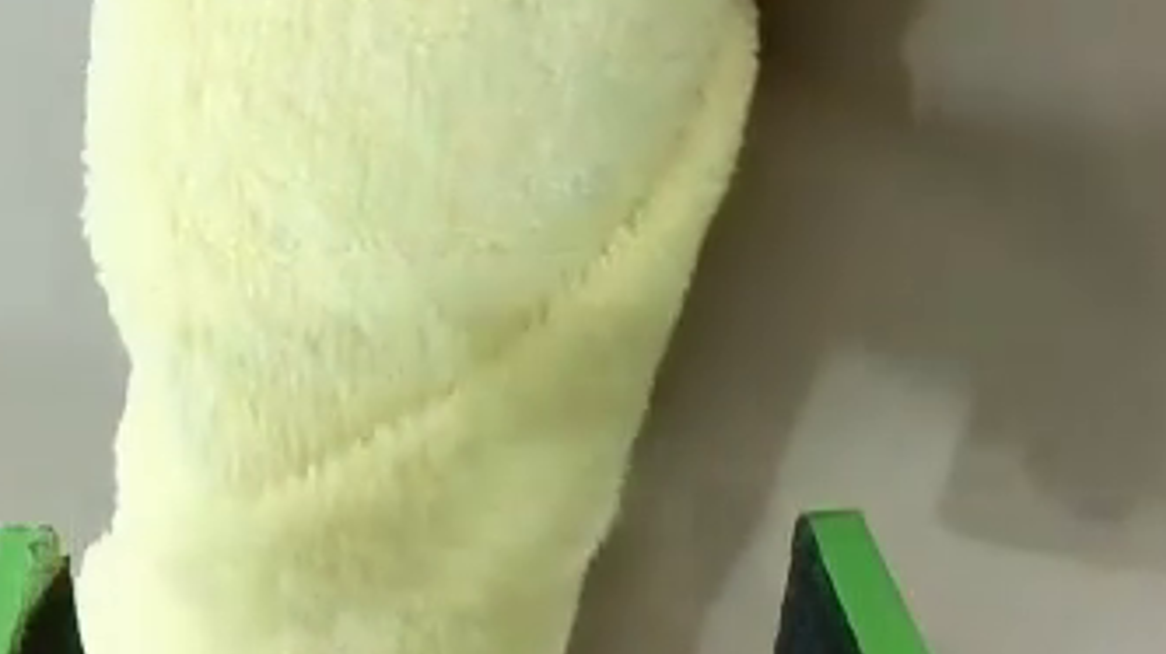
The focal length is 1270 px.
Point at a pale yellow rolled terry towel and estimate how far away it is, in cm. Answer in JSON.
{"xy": [393, 358], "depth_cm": 13.7}
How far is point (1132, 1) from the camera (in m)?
0.134
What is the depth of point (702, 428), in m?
0.184
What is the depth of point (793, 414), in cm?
17.4
